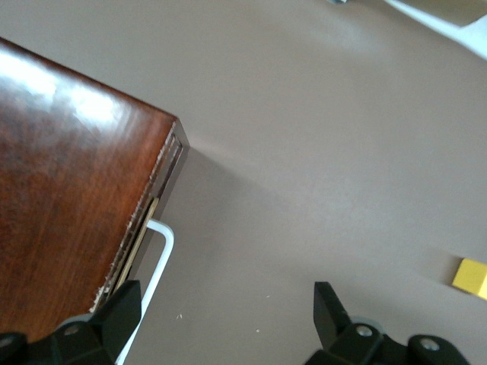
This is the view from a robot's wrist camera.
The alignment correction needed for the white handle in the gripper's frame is 7.5 cm left and 1.6 cm up.
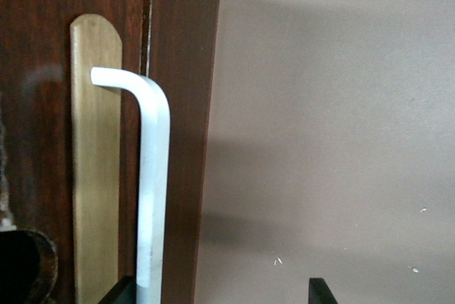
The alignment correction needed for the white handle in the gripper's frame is 2.7 cm left and 10.1 cm up.
